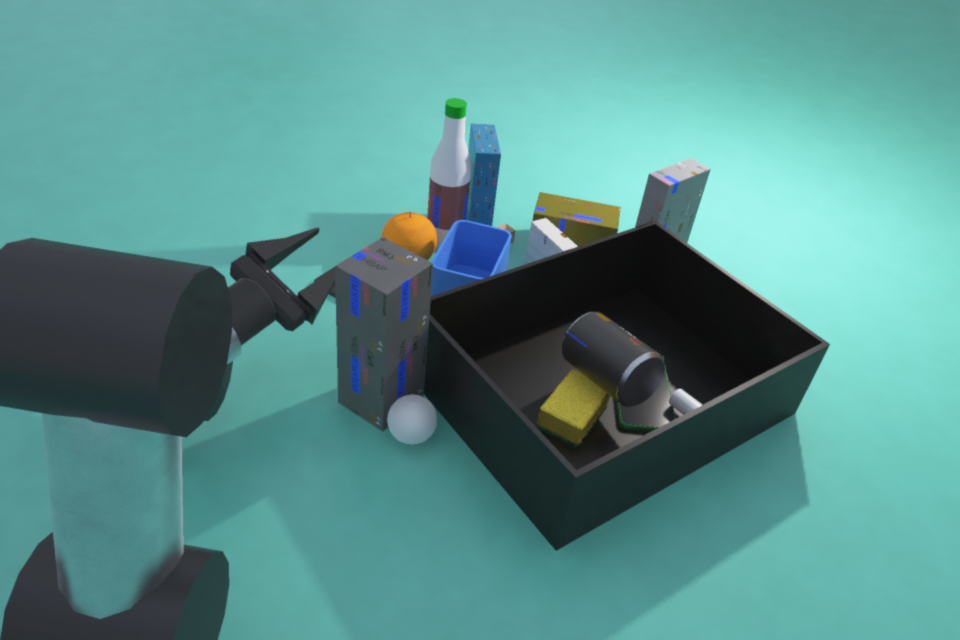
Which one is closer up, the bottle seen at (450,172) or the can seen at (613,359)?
the can
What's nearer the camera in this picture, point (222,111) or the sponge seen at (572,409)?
the sponge seen at (572,409)
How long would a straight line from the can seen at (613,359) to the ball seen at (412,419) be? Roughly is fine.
240 mm
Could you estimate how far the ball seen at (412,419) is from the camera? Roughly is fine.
890 mm
